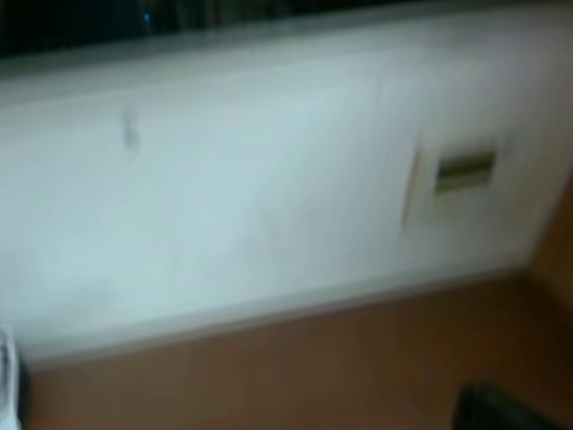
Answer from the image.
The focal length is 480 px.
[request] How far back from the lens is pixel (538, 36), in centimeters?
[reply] It's 57.8 cm away.
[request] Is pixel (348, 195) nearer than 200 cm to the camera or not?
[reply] yes
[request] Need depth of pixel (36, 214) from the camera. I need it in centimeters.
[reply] About 51.6 cm from the camera.
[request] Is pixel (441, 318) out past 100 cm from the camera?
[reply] no
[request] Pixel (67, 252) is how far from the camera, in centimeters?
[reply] Looks like 56.1 cm.
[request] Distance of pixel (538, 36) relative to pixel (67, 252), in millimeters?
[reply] I'd say 602 mm.
